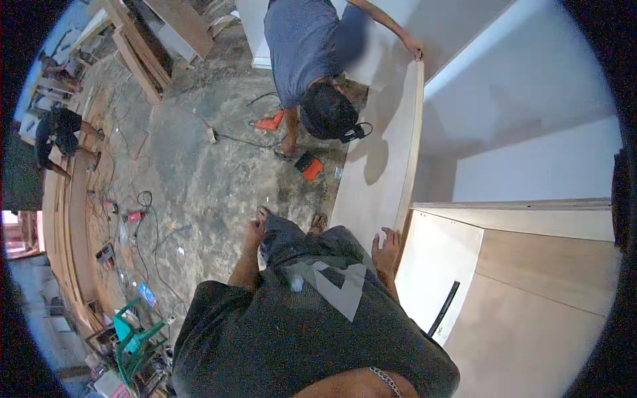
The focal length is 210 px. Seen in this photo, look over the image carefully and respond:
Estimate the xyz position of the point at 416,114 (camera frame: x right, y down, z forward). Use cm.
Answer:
(36.0, -30.8, 62.2)

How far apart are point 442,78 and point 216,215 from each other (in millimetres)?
1574

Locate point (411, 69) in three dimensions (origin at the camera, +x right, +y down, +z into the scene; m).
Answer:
(0.411, -0.568, 0.676)

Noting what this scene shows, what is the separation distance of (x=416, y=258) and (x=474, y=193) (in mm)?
894

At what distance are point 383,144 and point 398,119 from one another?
5.70 inches

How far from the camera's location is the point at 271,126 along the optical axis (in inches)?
55.32

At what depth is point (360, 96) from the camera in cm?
142.6

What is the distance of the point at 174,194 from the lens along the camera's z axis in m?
1.368

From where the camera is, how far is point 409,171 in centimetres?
61.9

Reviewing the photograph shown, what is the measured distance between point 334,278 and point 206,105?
167.3 cm

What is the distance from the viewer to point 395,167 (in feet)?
2.330

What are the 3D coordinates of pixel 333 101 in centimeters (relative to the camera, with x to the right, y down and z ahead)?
(6.2, -36.1, 67.7)

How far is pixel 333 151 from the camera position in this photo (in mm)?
1434

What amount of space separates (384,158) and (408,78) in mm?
382

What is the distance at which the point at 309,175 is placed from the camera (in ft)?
4.656

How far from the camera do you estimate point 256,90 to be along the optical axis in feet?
4.627

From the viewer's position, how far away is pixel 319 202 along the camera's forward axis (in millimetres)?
1434
